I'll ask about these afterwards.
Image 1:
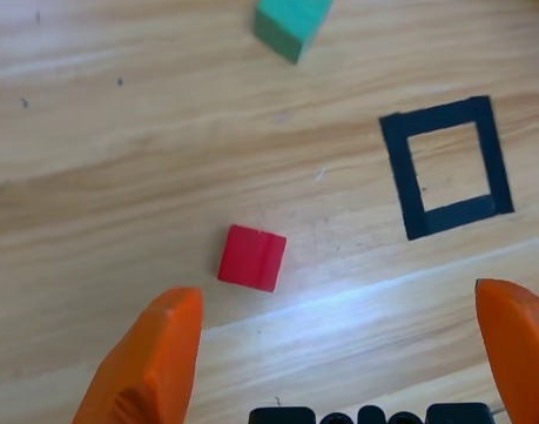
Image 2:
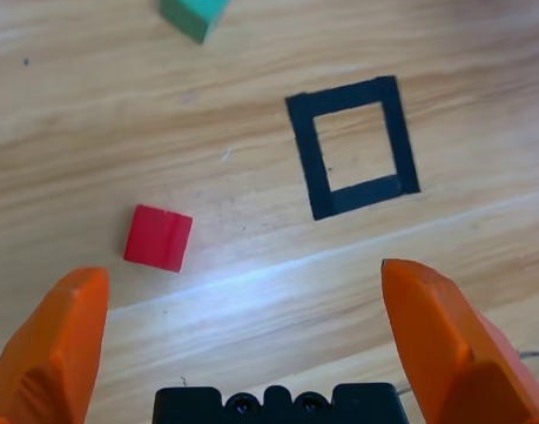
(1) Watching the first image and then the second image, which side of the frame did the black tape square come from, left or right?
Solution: Right.
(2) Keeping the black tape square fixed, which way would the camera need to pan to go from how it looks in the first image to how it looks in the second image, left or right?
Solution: Right.
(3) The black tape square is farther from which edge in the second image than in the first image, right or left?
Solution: Right.
